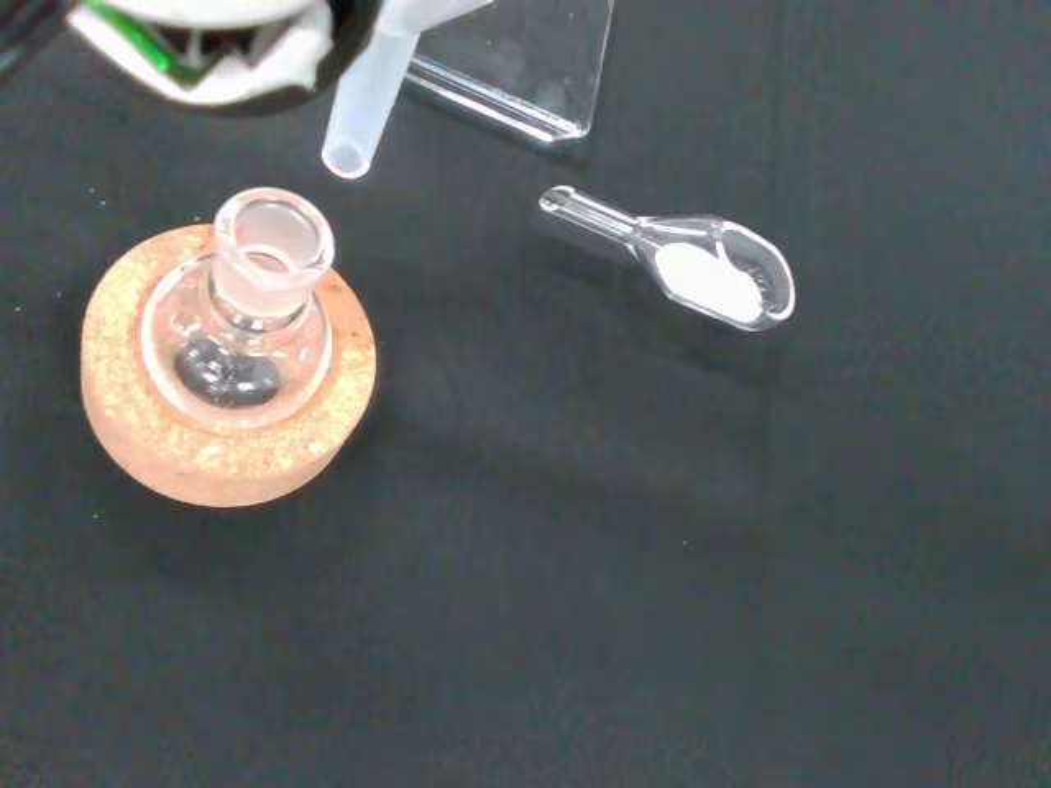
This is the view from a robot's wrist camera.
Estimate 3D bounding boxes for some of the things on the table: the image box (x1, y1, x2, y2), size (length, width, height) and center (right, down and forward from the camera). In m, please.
1. glass weighing funnel: [540, 186, 795, 332]; [0.105, 0.030, 0.022]; [0.056, -0.054, 0.384] m

